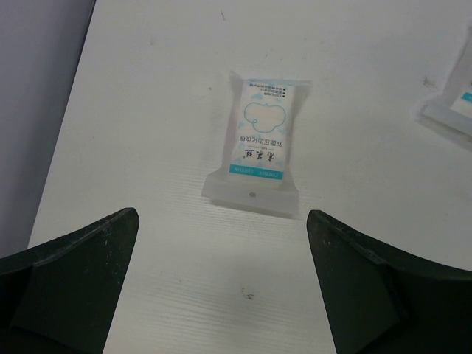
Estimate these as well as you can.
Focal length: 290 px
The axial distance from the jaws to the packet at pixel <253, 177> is 13.1 cm.
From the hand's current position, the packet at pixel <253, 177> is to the right.
